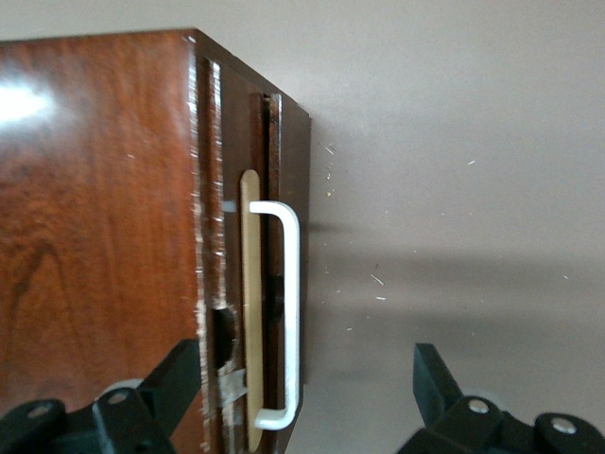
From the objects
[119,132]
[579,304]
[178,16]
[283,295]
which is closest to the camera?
[119,132]

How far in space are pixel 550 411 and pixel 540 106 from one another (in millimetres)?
305

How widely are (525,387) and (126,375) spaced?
377 mm

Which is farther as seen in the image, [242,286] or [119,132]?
[242,286]

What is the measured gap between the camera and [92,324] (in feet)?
0.722

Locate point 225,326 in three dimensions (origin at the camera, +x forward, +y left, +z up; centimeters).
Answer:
(21.7, 4.7, -5.7)

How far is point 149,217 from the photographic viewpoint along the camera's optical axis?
0.200m

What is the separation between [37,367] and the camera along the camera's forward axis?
23.5 centimetres

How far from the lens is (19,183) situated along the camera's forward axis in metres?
0.215

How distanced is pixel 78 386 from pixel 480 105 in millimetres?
393

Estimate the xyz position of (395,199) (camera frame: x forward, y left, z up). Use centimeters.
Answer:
(37.3, -9.2, 3.3)

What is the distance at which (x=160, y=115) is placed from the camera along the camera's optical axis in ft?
0.620

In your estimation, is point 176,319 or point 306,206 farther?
point 306,206

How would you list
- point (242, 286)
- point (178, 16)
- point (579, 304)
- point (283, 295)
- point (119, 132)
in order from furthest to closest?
1. point (178, 16)
2. point (579, 304)
3. point (283, 295)
4. point (242, 286)
5. point (119, 132)

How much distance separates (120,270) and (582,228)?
0.389 m

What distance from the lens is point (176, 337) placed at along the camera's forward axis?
20.8 centimetres

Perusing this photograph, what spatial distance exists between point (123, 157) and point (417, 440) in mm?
190

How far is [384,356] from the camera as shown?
40.3 centimetres

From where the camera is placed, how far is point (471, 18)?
333 mm

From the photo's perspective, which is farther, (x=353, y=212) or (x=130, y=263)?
(x=353, y=212)

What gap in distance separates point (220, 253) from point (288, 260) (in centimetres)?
5.4

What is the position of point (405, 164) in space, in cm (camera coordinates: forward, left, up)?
(36.5, -9.9, 6.7)

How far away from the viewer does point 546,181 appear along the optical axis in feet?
1.115
